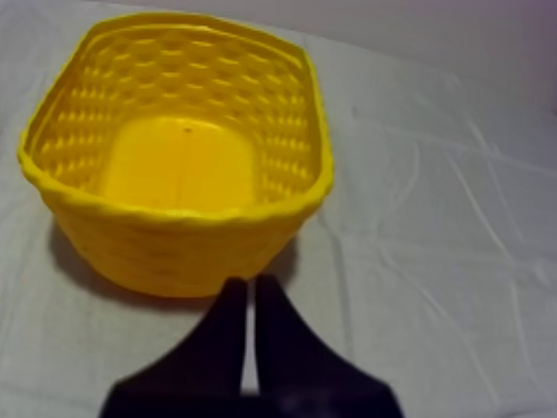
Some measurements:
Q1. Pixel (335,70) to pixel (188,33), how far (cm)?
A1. 26cm

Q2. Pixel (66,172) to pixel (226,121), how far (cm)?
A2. 17cm

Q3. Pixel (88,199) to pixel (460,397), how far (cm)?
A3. 28cm

